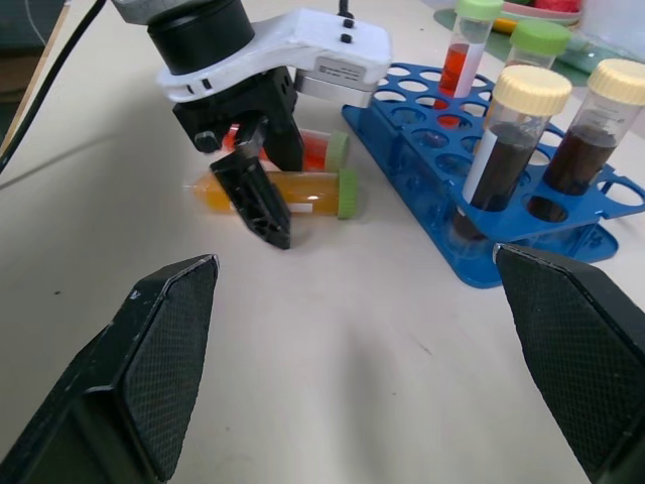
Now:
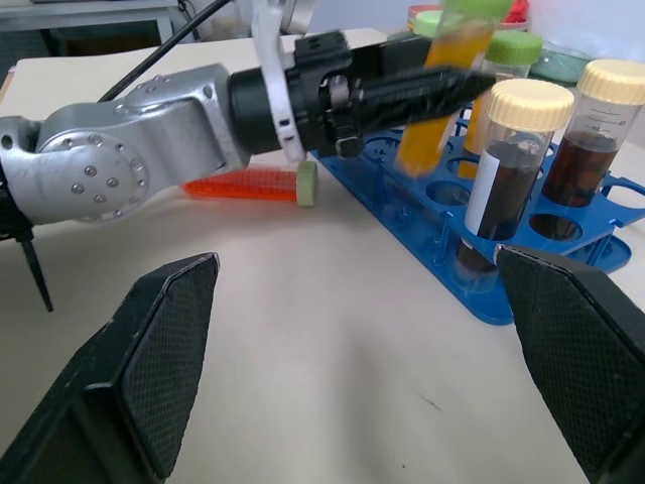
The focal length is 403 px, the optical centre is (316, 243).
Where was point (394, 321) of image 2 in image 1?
[388, 271]
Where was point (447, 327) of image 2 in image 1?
[434, 282]
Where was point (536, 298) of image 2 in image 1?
on the gripper
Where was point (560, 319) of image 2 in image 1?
on the gripper
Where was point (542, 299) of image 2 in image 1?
on the gripper
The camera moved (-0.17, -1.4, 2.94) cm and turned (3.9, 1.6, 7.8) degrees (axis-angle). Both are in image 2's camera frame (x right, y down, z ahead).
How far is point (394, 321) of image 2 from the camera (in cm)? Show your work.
Same point in image 1: (388, 271)
Lens distortion: small
With the camera's turn undone = (388, 271) rotated by (-3.9, -1.6, -7.8) degrees = (382, 289)
Shift in y = 289 - 321 = -32 px
Pixels from centre = 289 - 243 = 46 px
Depth = (focal length * move down - pixels from centre * move ahead) / shift = (403 * (-1.4) - 46 * 2.94) / (-32) = (-564.2 - 135.24) / (-32) = -699.44 / (-32) = 21.9 cm
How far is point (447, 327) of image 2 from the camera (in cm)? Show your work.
Same point in image 1: (434, 282)
Lens distortion: small
With the camera's turn undone = (434, 282) rotated by (-3.9, -1.6, -7.8) degrees = (429, 294)
Shift in y = 294 - 327 = -33 px
Pixels from centre = 294 - 243 = 51 px
Depth = (focal length * move down - pixels from centre * move ahead) / shift = (403 * (-1.4) - 51 * 2.94) / (-33) = (-564.2 - 149.94) / (-33) = -714.14 / (-33) = 21.6 cm
